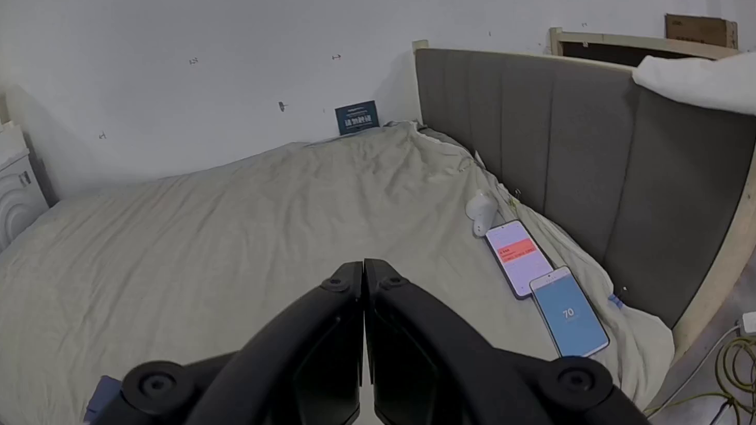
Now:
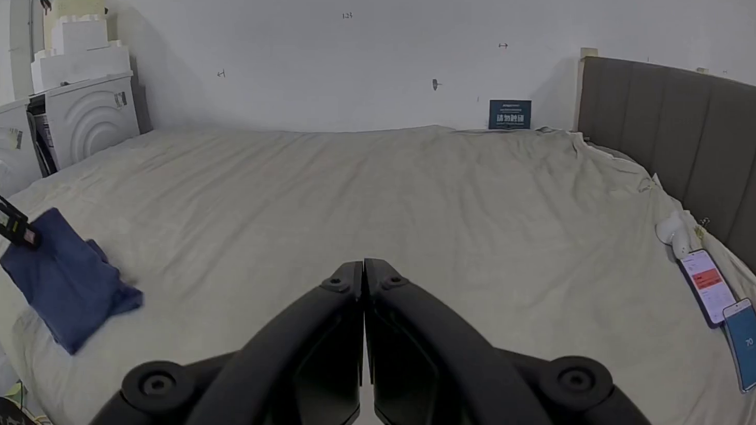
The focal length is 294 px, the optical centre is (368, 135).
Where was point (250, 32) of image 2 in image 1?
[116, 92]
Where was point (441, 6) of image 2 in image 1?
[273, 34]
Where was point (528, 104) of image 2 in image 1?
[372, 104]
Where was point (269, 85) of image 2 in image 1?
[143, 138]
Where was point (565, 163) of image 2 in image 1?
[393, 157]
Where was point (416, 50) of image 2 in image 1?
[259, 80]
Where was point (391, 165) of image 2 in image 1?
[241, 194]
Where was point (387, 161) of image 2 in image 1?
[239, 191]
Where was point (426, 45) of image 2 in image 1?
[266, 73]
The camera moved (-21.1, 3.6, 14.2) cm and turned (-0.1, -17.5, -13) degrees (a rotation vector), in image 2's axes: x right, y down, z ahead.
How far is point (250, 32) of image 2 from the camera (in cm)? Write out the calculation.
Same point in image 1: (116, 92)
Lens distortion: too large to triangulate
Estimated depth ≈ 118.6 cm
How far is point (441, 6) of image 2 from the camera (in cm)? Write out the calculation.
Same point in image 1: (273, 34)
Lens distortion: too large to triangulate
Estimated depth ≈ 102.3 cm
